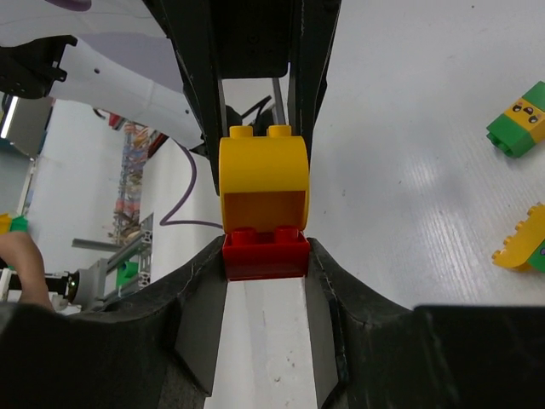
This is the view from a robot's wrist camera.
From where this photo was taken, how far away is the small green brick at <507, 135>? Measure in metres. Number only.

0.309

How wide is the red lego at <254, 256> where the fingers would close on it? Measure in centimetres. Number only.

1.8

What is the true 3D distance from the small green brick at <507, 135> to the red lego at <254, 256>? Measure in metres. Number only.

0.301

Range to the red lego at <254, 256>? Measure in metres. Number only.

0.124

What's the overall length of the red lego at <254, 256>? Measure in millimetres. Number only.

32

